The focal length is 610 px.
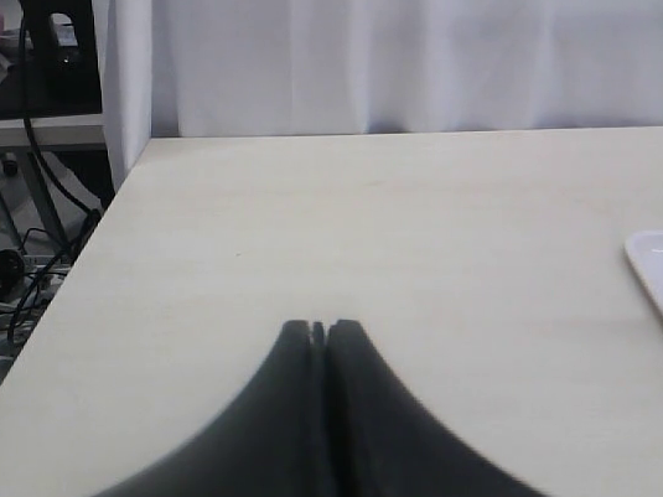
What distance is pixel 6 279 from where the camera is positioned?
60.33 inches

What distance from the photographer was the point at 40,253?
1793mm

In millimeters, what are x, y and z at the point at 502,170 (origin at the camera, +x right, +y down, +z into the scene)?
(184, -84, 656)

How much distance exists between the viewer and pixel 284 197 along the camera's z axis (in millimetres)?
626

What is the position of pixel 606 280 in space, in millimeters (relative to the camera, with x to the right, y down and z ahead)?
(221, 26, 494)

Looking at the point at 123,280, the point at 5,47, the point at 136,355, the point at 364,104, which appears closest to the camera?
the point at 136,355

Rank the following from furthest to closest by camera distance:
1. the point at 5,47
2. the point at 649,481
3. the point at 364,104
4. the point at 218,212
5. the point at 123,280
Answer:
the point at 5,47
the point at 364,104
the point at 218,212
the point at 123,280
the point at 649,481

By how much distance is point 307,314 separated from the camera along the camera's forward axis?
47.3 centimetres

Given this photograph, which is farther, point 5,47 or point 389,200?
point 5,47

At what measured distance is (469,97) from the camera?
0.721 metres

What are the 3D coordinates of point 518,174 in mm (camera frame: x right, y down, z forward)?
(198, -79, 647)

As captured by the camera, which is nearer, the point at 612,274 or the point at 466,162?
the point at 612,274

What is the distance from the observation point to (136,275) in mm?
523

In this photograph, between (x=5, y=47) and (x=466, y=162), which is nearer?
(x=466, y=162)

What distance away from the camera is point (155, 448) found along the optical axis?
0.377 metres

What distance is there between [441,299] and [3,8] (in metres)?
1.053

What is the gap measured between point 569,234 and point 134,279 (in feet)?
1.257

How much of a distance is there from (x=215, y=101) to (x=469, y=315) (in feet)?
1.385

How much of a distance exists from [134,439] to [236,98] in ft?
1.479

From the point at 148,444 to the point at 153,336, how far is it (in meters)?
0.098

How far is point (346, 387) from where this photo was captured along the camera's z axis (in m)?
0.090

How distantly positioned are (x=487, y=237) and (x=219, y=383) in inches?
10.81

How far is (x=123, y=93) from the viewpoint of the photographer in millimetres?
675
